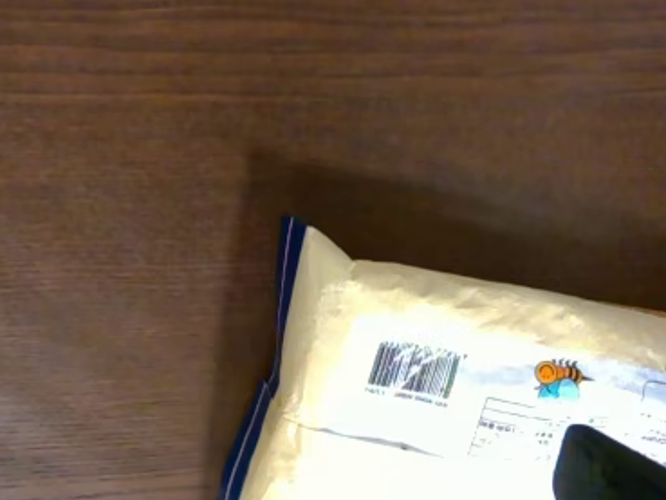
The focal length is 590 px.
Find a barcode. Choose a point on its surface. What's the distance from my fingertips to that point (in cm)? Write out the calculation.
Where the fingertips would meet: pixel (267, 461), depth ≈ 9.5 cm
Barcode: pixel (412, 367), depth ≈ 17.3 cm
Forward = object depth - fingertip depth = 17.3 - 9.5 = 7.8 cm
Right of the fingertips ≈ 4.2 cm
Down from the fingertips ≈ 0.0 cm
Straight-line distance = √(forward² + right² + down²) = √(7.8² + 4.2² + 0.0²) = 8.9 cm
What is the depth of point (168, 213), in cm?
19.1
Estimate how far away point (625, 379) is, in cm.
17.7
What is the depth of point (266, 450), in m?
0.183
